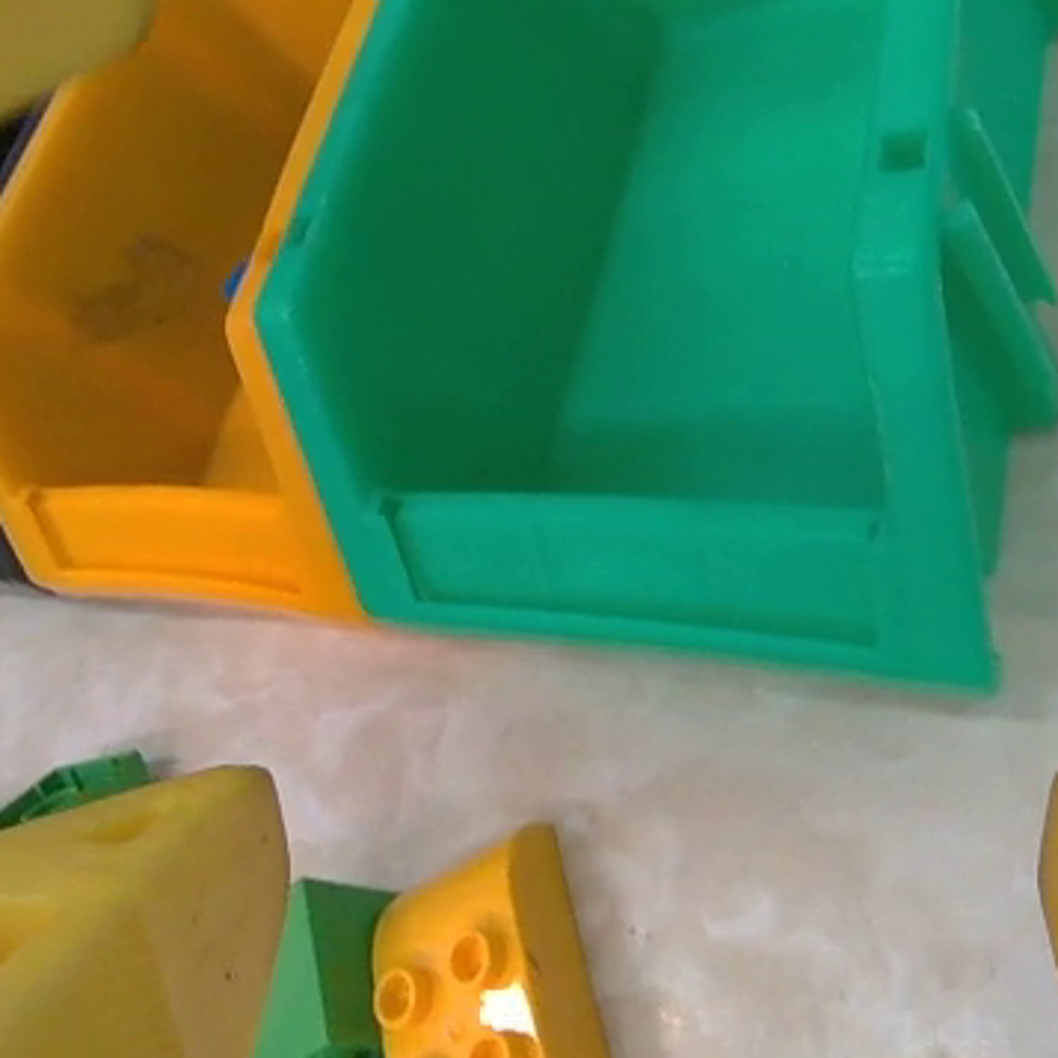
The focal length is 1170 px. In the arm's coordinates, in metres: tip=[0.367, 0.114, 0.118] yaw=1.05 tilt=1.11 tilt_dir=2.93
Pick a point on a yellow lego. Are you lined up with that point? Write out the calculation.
Yellow lego: at (484, 988)
Spot straight below the gripper: (1042, 963)
Offset right in the image ≈ -0.086 m
Offset up in the image ≈ -0.001 m
Image right, in the arm's axes = (cos(yaw), sin(yaw)) = (cos(1.05), sin(1.05)) = (0.498, 0.867)
Image up, in the arm's axes = (-sin(yaw), cos(yaw)) = (-0.867, 0.498)
Move = offset right · image right + offset up · image up = -0.086 · (0.498, 0.867) + (-0.001) · (-0.867, 0.498) = (-0.042, -0.075) m
Target = tip + move = (0.367, 0.114) + (-0.042, -0.075) = (0.325, 0.039) m
Length of the move = √((-0.042)² + (-0.075)²) = 0.086 m
Lined up (within 0.02 m)? 0.086 ≥ 0.02, so no
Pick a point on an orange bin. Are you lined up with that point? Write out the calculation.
Orange bin: at (120, 431)
Spot straight below the gripper: (1042, 963)
Offset right in the image ≈ -0.205 m
Offset up in the image ≈ 0.135 m
Image right, in the arm's axes = (cos(yaw), sin(yaw)) = (cos(1.05), sin(1.05)) = (0.498, 0.867)
Image up, in the arm's axes = (-sin(yaw), cos(yaw)) = (-0.867, 0.498)
Move = offset right · image right + offset up · image up = -0.205 · (0.498, 0.867) + 0.135 · (-0.867, 0.498) = (-0.219, -0.111) m
Target = tip + move = (0.367, 0.114) + (-0.219, -0.111) = (0.148, 0.003) m
Length of the move = √((-0.219)² + (-0.111)²) = 0.246 m
Lined up (within 0.02 m)? 0.246 ≥ 0.02, so no
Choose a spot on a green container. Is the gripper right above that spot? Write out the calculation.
Green container: at (653, 342)
Spot straight below the gripper: (1042, 963)
Offset right in the image ≈ -0.061 m
Offset up in the image ≈ 0.128 m
Image right, in the arm's axes = (cos(yaw), sin(yaw)) = (cos(1.05), sin(1.05)) = (0.498, 0.867)
Image up, in the arm's axes = (-sin(yaw), cos(yaw)) = (-0.867, 0.498)
Move = offset right · image right + offset up · image up = -0.061 · (0.498, 0.867) + 0.128 · (-0.867, 0.498) = (-0.141, 0.011) m
Target = tip + move = (0.367, 0.114) + (-0.141, 0.011) = (0.226, 0.125) m
Length of the move = √((-0.141)² + 0.011²) = 0.141 m
Lined up (within 0.02 m)? 0.141 ≥ 0.02, so no
